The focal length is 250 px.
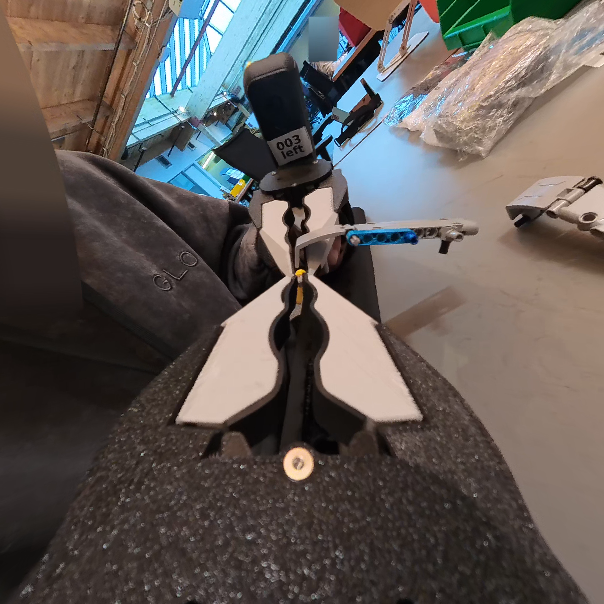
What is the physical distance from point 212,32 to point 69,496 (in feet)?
23.628

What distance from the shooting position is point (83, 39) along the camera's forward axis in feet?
10.446

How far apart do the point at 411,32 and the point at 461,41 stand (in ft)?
2.757

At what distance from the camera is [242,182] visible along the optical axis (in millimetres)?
4106

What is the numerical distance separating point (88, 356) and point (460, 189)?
38.1 centimetres

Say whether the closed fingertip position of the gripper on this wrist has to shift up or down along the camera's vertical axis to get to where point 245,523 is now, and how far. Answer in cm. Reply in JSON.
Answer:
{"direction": "down", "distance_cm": 5.3}

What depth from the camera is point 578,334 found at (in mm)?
132

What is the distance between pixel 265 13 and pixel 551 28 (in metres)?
6.695

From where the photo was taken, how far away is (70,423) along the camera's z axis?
0.585 feet

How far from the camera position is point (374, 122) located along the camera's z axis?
0.656m

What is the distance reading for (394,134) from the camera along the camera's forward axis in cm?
50.6

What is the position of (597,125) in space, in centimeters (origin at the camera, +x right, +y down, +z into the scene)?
(22.5, -13.4, 19.3)

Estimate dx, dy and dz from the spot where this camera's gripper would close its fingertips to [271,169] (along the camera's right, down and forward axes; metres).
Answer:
(-0.145, -0.630, 1.080)

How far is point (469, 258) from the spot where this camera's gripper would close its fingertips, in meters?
0.150

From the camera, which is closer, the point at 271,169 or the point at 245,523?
the point at 245,523

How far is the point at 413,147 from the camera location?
40.7cm

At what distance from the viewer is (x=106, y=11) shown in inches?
134.20

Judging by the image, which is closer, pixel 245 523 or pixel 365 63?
pixel 245 523

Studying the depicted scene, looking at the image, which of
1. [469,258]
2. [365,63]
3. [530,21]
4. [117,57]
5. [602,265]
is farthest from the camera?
[117,57]

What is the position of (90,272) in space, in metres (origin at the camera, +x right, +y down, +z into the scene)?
(-0.191, -0.026, 0.230)

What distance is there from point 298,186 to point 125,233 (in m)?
0.203

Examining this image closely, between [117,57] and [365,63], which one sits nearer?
[365,63]

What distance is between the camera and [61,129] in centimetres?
382.6

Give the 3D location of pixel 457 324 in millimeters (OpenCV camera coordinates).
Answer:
(112, 16, 183)

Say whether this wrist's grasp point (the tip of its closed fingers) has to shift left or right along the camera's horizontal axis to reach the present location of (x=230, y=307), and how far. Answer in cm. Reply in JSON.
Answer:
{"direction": "left", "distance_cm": 9.8}

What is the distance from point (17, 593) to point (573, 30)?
0.553 m

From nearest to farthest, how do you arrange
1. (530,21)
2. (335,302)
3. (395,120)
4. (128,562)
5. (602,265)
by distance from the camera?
(128,562), (335,302), (602,265), (530,21), (395,120)
